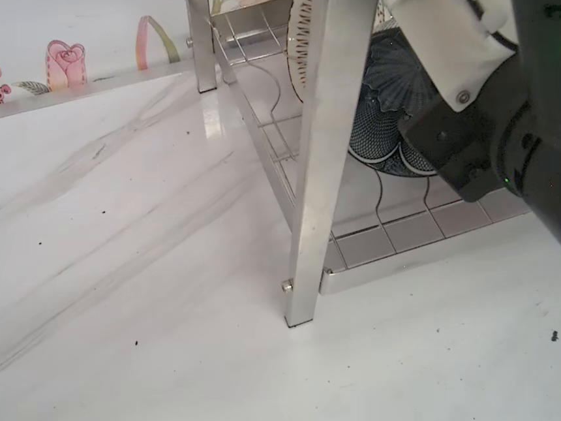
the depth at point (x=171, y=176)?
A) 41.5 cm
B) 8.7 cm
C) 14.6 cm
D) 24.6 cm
A) 41.5 cm
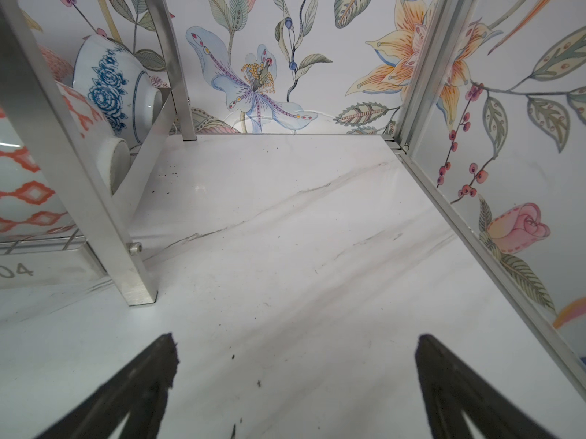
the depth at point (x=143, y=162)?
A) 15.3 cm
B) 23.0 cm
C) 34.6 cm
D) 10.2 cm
B) 23.0 cm
